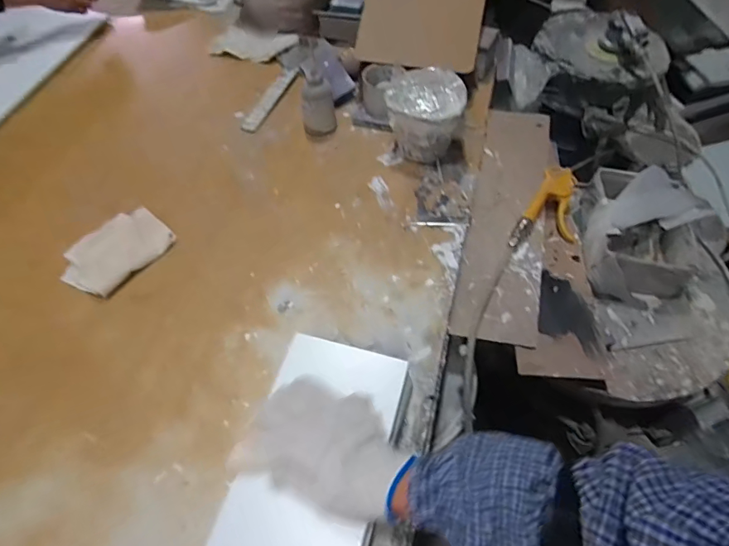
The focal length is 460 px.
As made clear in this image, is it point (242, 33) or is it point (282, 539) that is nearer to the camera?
point (282, 539)

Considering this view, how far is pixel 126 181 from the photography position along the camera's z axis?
79.3 cm

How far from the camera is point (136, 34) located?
109.2cm

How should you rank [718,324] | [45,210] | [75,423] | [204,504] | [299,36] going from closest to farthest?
[204,504] → [75,423] → [718,324] → [45,210] → [299,36]

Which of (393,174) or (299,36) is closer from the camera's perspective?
(393,174)

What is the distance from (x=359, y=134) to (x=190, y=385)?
54.4cm

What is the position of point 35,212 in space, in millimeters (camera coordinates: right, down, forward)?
(-541, -100, 759)

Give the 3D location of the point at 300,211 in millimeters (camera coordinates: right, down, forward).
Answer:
(-108, -104, 777)

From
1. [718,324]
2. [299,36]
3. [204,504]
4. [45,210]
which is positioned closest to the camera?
[204,504]

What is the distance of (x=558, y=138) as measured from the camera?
120.1 cm

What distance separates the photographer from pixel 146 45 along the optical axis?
1061 mm

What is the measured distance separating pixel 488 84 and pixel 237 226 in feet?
1.94

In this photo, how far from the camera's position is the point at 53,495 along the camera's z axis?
538 millimetres

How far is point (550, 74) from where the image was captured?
3.510 ft

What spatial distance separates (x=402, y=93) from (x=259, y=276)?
0.40 meters

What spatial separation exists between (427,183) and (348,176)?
140 mm

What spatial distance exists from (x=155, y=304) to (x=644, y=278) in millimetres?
730

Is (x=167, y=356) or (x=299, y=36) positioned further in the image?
(x=299, y=36)

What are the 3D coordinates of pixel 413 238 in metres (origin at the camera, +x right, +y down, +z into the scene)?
(0.078, -0.055, 0.734)

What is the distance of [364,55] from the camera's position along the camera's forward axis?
0.93 m

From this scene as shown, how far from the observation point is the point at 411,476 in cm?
41.5

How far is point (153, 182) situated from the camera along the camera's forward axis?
0.80 metres

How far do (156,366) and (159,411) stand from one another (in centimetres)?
6.5
